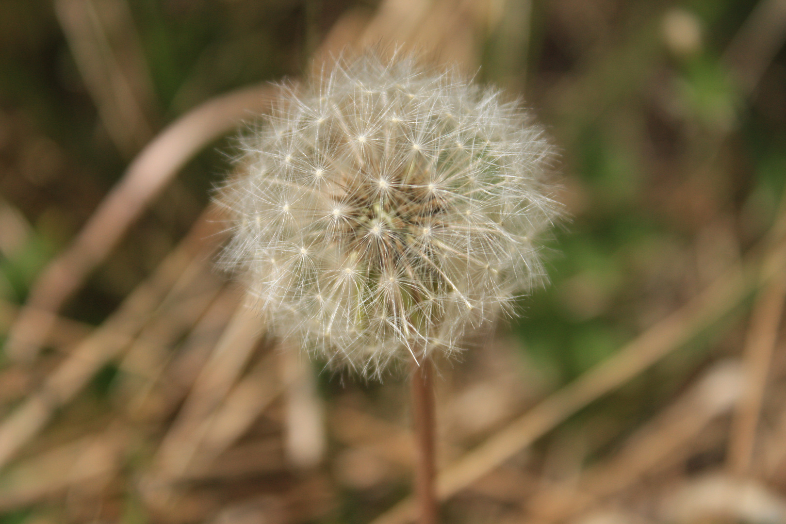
Question: Tell me if the white seed head sphere is wider than 0.8 in.
A. Yes
B. No
Answer: A

Question: Depth reading at the white seed head sphere?
A. 3.5 in
B. 1.7 in
C. 7.3 in
Answer: A

